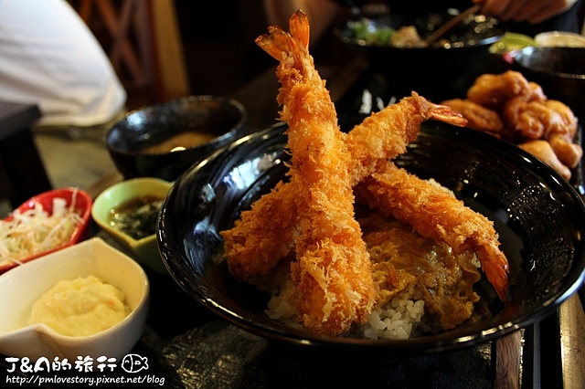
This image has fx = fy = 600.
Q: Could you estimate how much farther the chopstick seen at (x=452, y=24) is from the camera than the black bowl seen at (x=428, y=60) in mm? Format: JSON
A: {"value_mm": 113}
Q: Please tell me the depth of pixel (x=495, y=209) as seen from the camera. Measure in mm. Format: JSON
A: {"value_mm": 470}
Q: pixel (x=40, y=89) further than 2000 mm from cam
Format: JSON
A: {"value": false}
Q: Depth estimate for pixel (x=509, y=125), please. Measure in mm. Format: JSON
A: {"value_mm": 590}
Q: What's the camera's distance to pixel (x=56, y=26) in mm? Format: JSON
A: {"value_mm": 1003}
